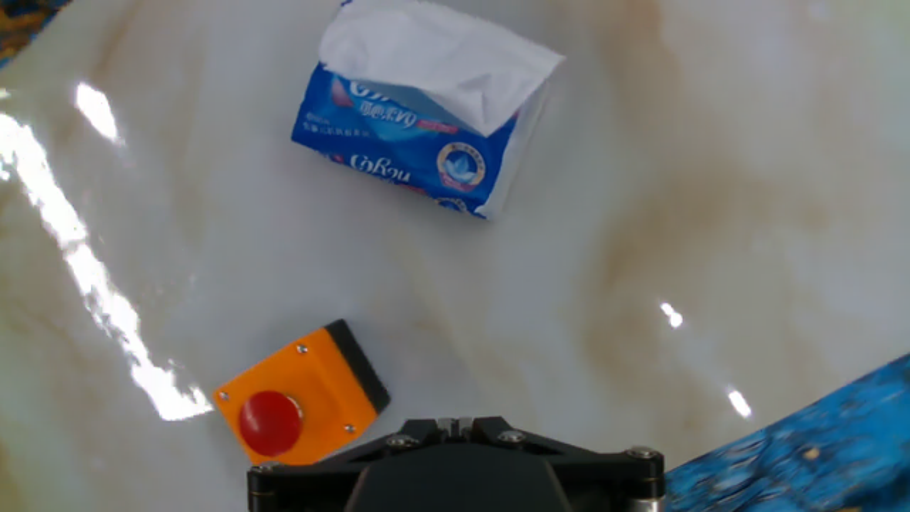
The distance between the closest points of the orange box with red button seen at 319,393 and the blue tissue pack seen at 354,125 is 0.101 m.
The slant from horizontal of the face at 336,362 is 89 deg.
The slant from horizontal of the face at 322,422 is 4 deg.
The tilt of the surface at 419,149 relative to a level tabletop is 29 deg.
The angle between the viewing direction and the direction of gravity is 14 deg.
